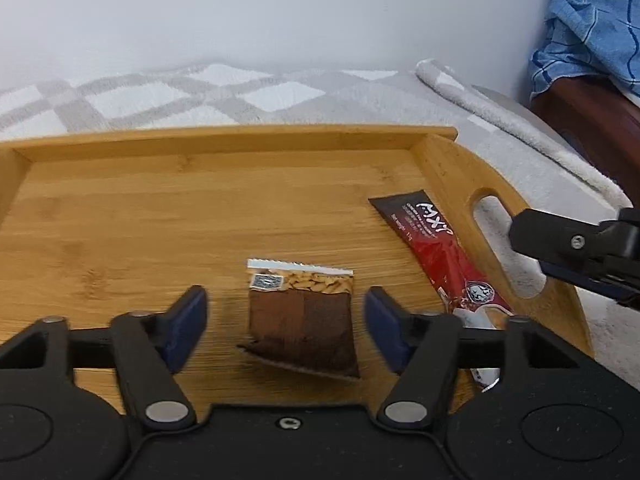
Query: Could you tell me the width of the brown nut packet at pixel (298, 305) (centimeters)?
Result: 4.6 centimeters
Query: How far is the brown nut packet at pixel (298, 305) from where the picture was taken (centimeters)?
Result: 18.0 centimeters
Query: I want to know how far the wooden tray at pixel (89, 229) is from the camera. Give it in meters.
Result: 0.226 meters
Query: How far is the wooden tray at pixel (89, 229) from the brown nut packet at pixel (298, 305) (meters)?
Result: 0.137 meters
